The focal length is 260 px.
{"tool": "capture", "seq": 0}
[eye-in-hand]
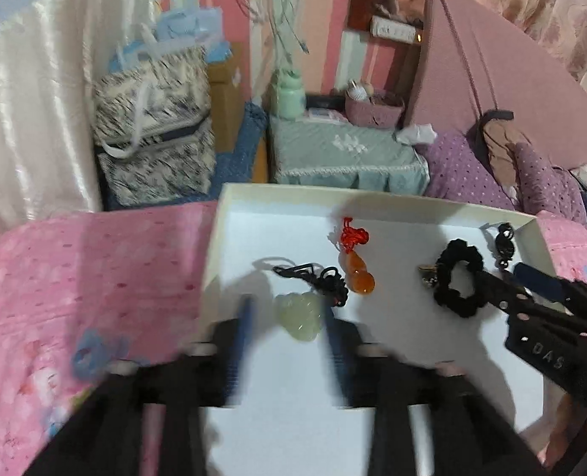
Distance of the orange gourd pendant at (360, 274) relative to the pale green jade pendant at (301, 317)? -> 0.053 m
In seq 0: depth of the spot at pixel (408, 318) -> 0.174 m
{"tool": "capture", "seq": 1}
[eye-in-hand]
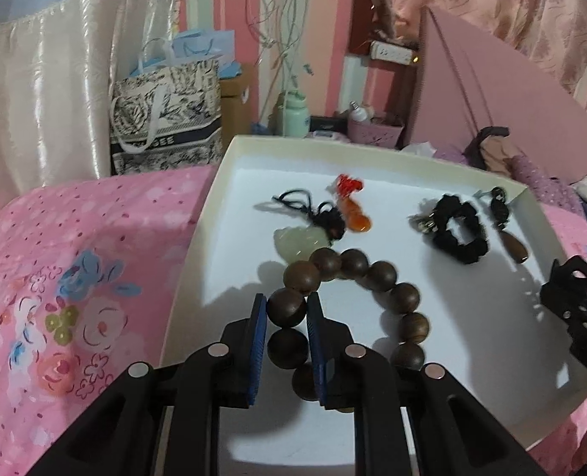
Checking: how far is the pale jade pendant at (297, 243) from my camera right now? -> 0.165 m
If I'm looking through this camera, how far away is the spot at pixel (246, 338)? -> 0.084 m
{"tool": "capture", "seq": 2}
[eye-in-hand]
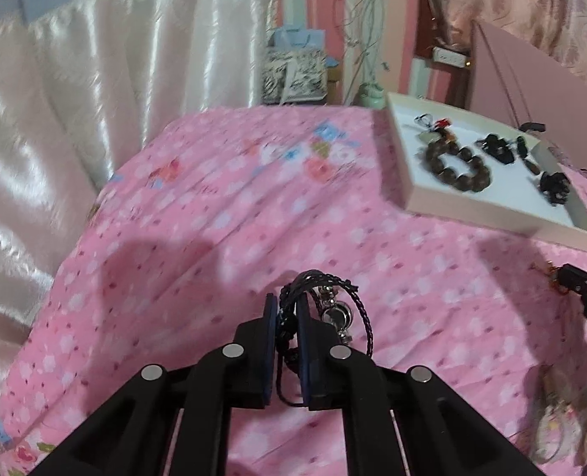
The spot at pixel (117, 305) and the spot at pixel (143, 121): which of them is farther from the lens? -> The spot at pixel (143, 121)
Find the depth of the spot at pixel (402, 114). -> 0.357 m
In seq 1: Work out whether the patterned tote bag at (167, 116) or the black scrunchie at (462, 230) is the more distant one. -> The patterned tote bag
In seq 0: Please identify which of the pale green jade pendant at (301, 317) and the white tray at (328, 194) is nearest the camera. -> The pale green jade pendant
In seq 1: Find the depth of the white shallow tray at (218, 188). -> 0.169 m
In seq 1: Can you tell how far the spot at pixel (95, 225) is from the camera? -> 0.167 m
